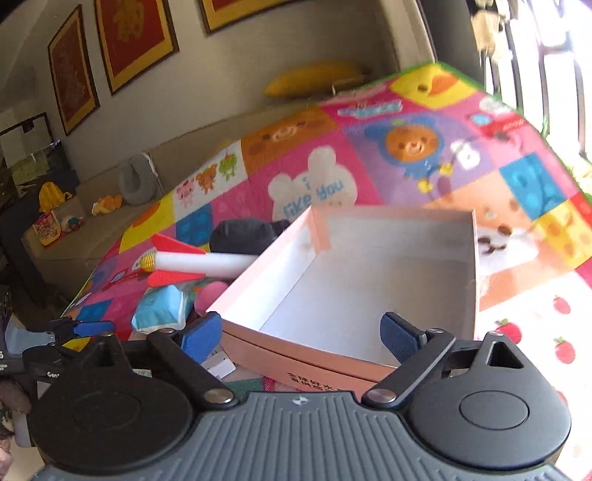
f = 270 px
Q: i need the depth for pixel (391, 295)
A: Approx. 239mm
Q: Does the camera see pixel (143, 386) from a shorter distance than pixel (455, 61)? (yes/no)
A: Yes
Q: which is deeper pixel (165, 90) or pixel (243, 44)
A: Pixel (165, 90)
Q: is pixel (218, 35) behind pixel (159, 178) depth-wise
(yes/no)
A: No
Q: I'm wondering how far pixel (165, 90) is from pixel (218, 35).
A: Approx. 474mm
